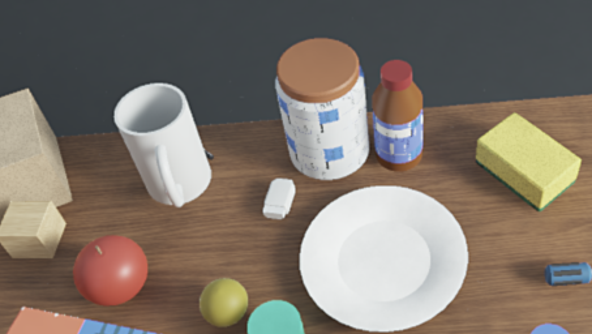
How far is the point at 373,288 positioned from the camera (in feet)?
2.227

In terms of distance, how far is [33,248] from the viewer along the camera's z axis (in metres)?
0.743

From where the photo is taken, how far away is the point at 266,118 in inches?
69.31

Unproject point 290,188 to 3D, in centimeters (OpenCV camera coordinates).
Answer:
(-0.5, 2.2, 75.2)

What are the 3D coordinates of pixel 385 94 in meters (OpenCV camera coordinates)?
(0.087, -0.070, 0.694)

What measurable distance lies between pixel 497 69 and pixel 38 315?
1.612 metres

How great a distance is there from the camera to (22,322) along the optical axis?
29.7 centimetres

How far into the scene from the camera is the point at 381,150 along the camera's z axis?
752mm

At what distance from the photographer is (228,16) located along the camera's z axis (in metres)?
2.020

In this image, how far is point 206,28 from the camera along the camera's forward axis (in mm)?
1999

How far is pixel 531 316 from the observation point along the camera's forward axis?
0.643m

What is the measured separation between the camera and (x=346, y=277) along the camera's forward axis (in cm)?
69.1

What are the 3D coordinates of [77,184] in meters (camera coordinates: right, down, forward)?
(-0.232, 0.018, 0.812)
